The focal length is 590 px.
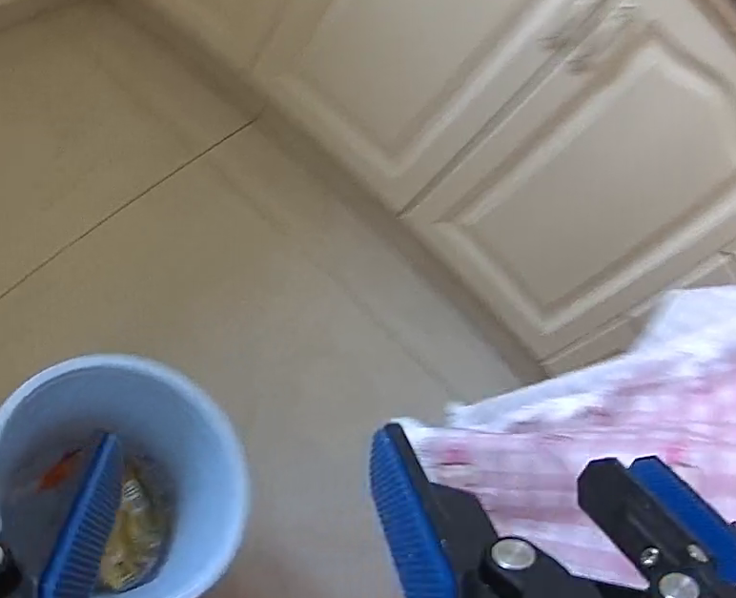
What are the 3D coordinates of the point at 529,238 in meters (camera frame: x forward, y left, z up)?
(1.009, -0.288, 0.103)

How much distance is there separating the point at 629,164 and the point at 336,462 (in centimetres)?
65.3

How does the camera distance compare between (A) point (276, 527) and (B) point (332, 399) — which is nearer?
(A) point (276, 527)

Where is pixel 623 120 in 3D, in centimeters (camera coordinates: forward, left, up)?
(80.8, -39.9, 26.2)

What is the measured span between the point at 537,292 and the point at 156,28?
0.930 meters

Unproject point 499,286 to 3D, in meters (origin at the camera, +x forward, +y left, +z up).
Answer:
(1.100, -0.251, 0.023)

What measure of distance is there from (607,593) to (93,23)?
4.244 ft

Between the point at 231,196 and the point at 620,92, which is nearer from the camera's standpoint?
the point at 620,92

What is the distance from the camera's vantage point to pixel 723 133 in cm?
73.5

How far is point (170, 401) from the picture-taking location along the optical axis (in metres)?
0.551

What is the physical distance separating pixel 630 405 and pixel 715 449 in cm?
12.0

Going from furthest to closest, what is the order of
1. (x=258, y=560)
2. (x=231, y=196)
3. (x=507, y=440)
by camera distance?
(x=231, y=196), (x=258, y=560), (x=507, y=440)

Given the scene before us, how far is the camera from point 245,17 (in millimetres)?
989

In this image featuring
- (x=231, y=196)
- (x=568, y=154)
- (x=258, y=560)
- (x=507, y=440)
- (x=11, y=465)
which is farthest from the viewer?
(x=231, y=196)

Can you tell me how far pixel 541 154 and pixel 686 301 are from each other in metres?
0.393

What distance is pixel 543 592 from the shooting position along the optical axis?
7.3cm

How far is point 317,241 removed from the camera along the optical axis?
108.6 centimetres

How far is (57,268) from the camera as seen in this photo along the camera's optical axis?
773 millimetres

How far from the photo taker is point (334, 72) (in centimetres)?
98.5

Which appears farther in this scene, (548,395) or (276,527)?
(276,527)

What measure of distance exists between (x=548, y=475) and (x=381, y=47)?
0.776 meters

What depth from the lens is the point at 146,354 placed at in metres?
0.795

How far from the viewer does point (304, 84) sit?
102.7cm
